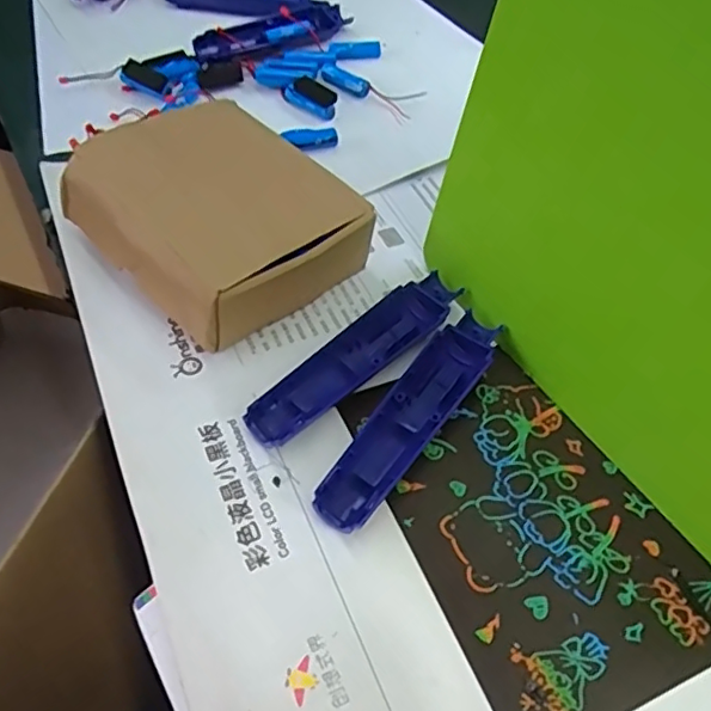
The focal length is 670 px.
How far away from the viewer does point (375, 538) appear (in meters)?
0.36

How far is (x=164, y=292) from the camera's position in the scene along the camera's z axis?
0.43 m

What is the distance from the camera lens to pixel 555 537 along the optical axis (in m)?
0.36

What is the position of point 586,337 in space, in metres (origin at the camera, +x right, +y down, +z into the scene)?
(0.140, -0.011, 0.406)

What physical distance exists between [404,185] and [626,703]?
1.247 ft

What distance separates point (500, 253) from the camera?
41.4 cm

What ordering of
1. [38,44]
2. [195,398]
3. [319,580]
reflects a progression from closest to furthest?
1. [319,580]
2. [195,398]
3. [38,44]

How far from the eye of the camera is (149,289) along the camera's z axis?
431mm

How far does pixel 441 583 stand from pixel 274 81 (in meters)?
0.46

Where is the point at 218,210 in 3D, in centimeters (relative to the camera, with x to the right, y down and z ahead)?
(-8.6, -9.0, 41.8)

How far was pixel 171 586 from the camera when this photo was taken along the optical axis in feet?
1.12

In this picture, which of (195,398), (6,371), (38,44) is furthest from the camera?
(6,371)

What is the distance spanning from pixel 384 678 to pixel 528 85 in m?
0.31

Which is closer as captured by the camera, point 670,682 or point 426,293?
point 670,682

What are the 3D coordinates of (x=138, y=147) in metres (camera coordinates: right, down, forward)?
(-0.136, -0.130, 0.420)

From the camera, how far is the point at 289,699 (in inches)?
12.10

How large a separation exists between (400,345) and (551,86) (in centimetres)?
17.0

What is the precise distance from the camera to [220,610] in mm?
332

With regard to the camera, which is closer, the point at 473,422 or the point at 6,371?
the point at 473,422

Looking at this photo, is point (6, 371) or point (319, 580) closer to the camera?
point (319, 580)

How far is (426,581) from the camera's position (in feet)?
1.14

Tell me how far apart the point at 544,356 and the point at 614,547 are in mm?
120

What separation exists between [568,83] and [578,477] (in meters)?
0.22
